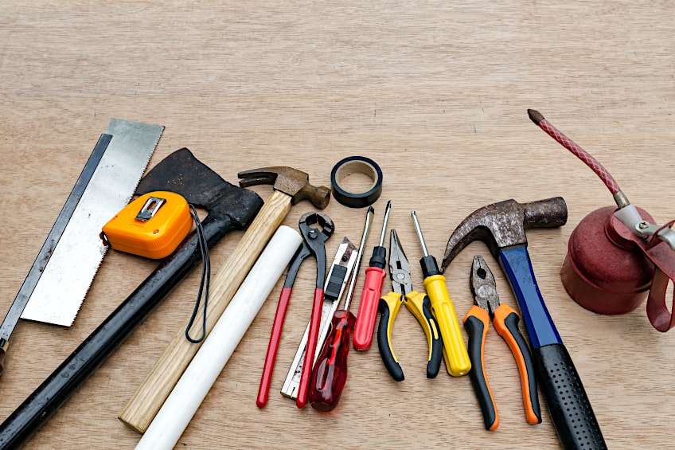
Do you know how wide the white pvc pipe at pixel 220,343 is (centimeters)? It measures about 2.8 centimetres.
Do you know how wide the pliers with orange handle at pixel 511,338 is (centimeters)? It measures about 5.5 centimetres.
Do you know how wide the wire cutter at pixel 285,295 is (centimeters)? It measures about 4.6 centimetres.
